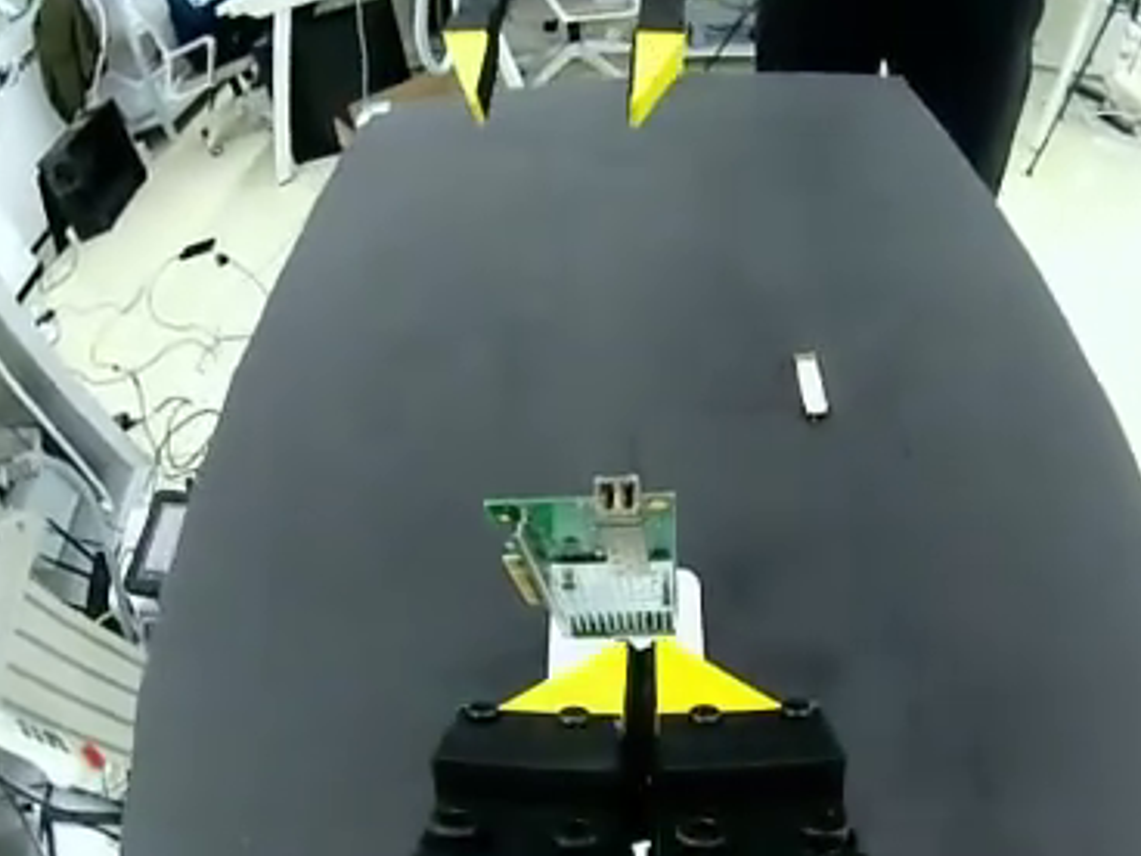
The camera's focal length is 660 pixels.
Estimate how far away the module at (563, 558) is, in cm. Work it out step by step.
True size ≈ 6.7 cm
Endpoints: (502, 560), (673, 555)
Apparent size = √((673 - 502)² + (560 - 555)²) = 171 px
Distance = focal length · true size / apparent size = 660 · 6.7 / 171 = 25.9 cm
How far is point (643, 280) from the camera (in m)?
0.491
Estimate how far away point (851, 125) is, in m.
0.621
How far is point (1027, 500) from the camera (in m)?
0.358
